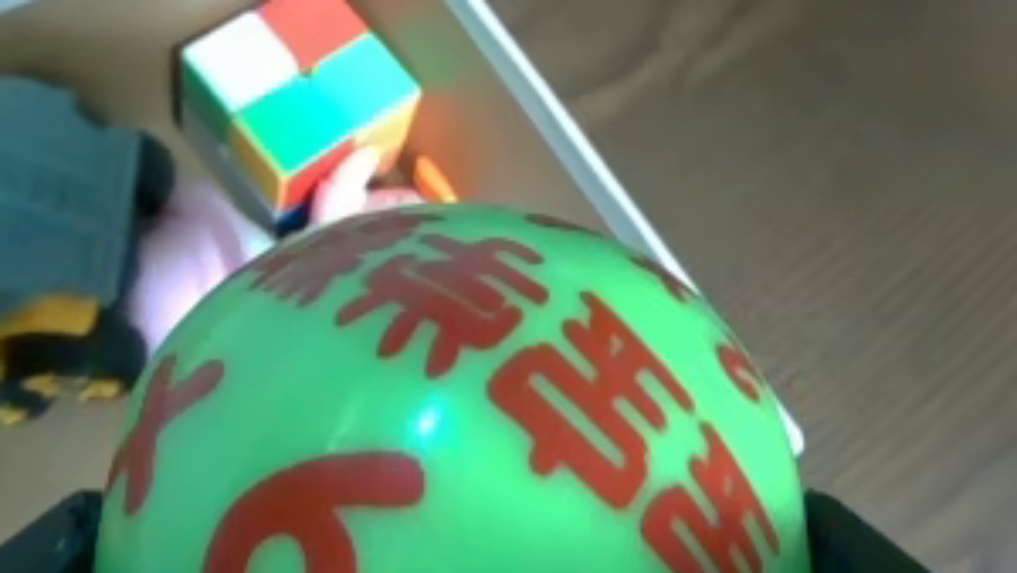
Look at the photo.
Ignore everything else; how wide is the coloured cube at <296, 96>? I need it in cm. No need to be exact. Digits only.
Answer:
5
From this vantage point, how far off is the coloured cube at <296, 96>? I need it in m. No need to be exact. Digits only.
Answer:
0.30
